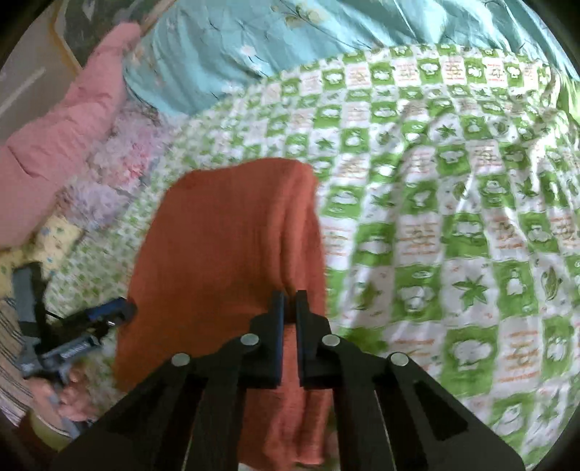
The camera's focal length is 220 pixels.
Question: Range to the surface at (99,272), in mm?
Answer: 361 mm.

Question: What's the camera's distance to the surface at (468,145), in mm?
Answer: 162 mm.

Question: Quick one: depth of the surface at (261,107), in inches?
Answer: 13.8 in.

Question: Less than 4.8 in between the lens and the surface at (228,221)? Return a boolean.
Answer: False

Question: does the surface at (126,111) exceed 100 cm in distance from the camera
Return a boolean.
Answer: False

